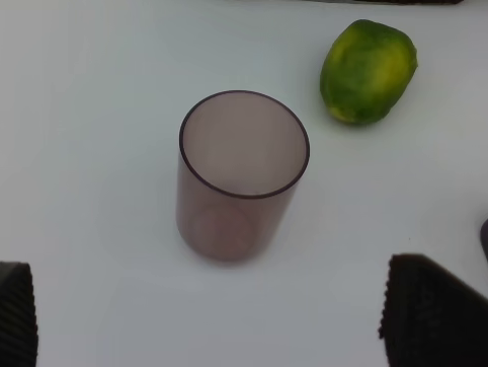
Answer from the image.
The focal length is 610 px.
Operator: With respect to the gripper, is the mauve cup located on the left or on the right?
Robot: right
Operator: Relative to my gripper, is the green fruit on the left or the right?
Robot: right
Operator: How far forward along the tool axis does the green fruit sit relative to the gripper's fingertips? Answer in millimeters.
Robot: 306
